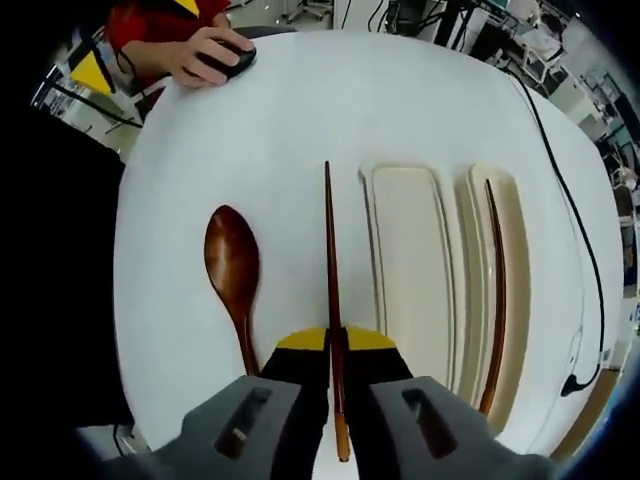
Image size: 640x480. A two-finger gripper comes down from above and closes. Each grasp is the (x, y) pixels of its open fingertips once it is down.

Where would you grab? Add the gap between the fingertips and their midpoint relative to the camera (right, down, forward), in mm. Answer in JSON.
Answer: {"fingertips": [[189, 257], [284, 261]], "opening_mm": 72, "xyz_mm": [-65, 17, 126]}

